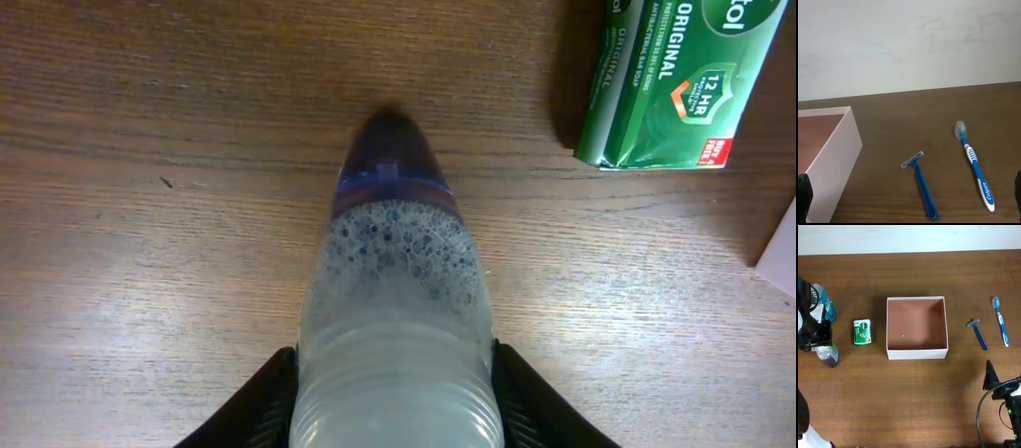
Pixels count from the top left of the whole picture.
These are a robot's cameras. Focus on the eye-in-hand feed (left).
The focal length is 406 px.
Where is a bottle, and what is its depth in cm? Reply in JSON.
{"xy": [396, 250], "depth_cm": 8.6}
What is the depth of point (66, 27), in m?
0.153
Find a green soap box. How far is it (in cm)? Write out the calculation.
Position in the image: (672, 80)
Edges: (600, 60), (748, 98)
Size in the image = √((748 - 600)² + (98 - 60)²) = 153 px
Physical size ≈ 5.4 cm
Distance from the camera = focal length × physical size / size in the image = 406 × 5.4 / 153 = 14.3 cm
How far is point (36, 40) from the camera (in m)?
0.155
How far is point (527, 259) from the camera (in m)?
0.203
